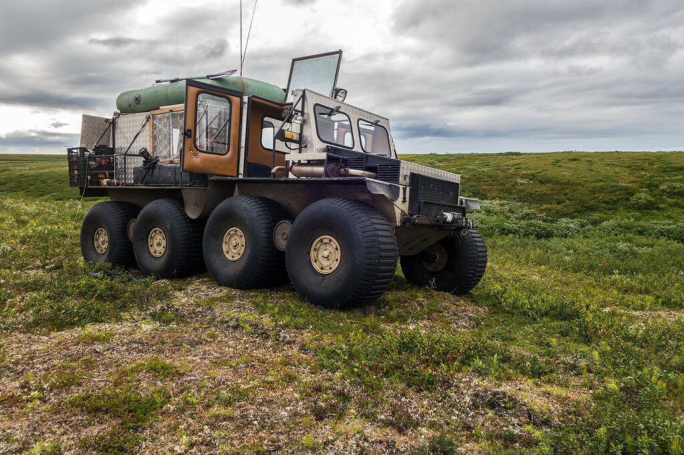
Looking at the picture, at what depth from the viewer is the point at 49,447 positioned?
2932mm

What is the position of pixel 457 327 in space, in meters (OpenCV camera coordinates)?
(1.48, 1.28, 5.89)

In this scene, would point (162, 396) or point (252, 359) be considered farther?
point (252, 359)

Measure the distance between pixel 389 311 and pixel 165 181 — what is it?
4.73m

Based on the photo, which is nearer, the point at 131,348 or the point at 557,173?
the point at 131,348

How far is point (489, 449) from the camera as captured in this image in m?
3.13

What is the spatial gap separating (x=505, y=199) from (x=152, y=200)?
54.2 ft

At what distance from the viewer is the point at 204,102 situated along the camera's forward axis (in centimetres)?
754

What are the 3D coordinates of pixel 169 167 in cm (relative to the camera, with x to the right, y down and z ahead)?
(-305, -107, 811)

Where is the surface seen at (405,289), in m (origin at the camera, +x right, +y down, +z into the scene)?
(1.04, 1.02, 7.47)

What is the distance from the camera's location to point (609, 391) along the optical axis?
4.05m

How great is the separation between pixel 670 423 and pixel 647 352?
2.10 m

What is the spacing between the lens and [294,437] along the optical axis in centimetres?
319

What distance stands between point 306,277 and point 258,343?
4.30ft

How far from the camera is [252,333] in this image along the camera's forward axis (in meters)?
5.15

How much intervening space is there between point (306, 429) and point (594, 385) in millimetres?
2767

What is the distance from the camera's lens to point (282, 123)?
686cm

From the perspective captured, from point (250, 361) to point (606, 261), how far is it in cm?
1041

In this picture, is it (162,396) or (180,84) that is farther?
(180,84)

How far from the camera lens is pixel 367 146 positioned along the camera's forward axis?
785cm

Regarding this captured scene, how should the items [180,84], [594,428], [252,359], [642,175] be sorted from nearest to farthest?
[594,428]
[252,359]
[180,84]
[642,175]

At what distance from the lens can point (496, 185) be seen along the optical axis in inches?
935

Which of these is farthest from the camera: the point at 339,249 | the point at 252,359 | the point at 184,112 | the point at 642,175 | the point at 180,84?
the point at 642,175
